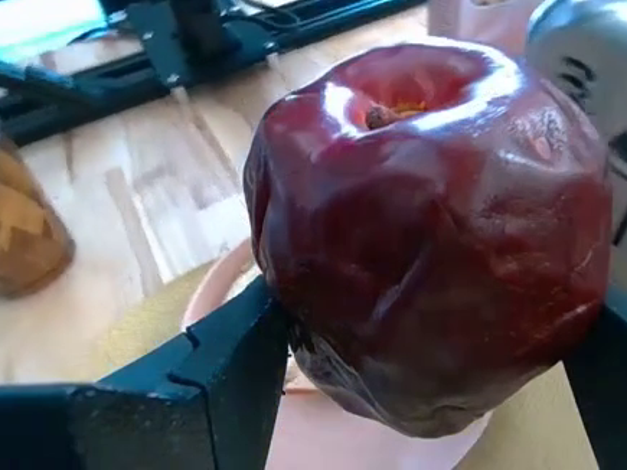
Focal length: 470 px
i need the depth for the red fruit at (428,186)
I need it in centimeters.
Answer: That's 6.2 cm.
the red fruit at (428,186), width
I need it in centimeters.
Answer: Roughly 5.9 cm.
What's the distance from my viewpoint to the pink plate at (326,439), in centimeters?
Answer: The pink plate at (326,439) sits about 25.6 cm away.
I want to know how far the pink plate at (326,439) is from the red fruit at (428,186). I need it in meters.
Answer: Around 0.235 m.
